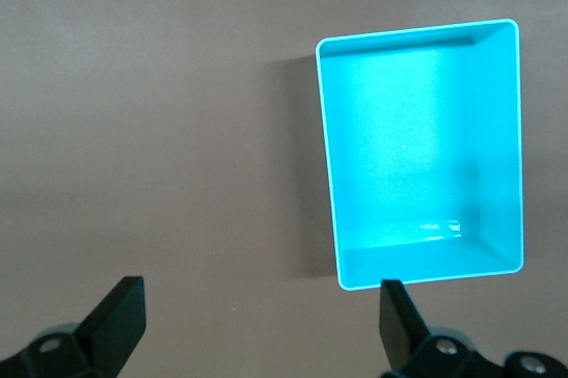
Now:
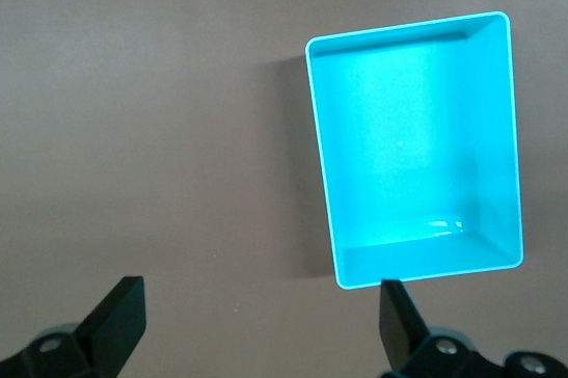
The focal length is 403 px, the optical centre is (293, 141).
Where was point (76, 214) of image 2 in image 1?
[76, 208]
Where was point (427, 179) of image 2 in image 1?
[430, 182]
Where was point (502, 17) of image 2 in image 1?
[511, 24]
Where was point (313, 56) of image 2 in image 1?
[322, 57]
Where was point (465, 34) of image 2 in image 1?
[472, 40]
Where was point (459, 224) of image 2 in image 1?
[458, 229]
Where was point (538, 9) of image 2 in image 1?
[544, 18]
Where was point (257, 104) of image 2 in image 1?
[263, 103]
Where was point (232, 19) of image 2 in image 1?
[241, 16]
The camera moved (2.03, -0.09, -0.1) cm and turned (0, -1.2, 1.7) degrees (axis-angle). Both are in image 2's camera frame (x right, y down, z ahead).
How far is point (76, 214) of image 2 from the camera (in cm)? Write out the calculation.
Match in image 1: (76, 208)
Lens distortion: small
Without the rotation = (76, 208) rotated by (0, 1.2, -1.7) degrees = (89, 213)
Disparity in x = 89 - 76 = 13 px
Pixels from centre = 89 - 293 = -204 px
Depth = (focal length × move right - pixels from centre × move ahead) / disparity = (403 × 2.03 - (-204) × (-0.1)) / 13 = (818.09 - 20.4) / 13 = 797.69 / 13 = 61.4 cm
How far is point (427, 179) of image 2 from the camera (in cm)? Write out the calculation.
Match in image 1: (430, 182)
Lens distortion: small
Without the rotation = (430, 182) rotated by (0, 1.2, -1.7) degrees = (441, 178)
Disparity in x = 441 - 427 = 14 px
Pixels from centre = 441 - 293 = 148 px
Depth = (focal length × move right - pixels from centre × move ahead) / disparity = (403 × 2.03 - 148 × (-0.1)) / 14 = (818.09 - (-14.8)) / 14 = 832.89 / 14 = 59.5 cm
